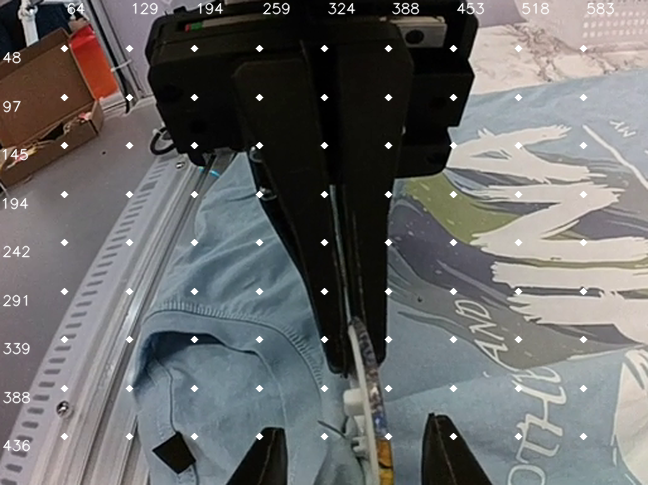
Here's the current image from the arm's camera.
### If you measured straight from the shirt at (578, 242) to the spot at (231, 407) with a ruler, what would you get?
8.1 inches.

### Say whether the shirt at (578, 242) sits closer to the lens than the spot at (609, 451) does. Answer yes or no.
No.

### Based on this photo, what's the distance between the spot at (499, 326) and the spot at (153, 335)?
7.2 inches.

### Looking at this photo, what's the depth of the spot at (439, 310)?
8.2 inches.

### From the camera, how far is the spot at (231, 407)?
7.7 inches.

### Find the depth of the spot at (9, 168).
23.3 inches.

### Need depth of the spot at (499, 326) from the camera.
7.7 inches.

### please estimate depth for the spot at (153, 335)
9.0 inches.

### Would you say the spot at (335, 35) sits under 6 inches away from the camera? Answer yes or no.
Yes.

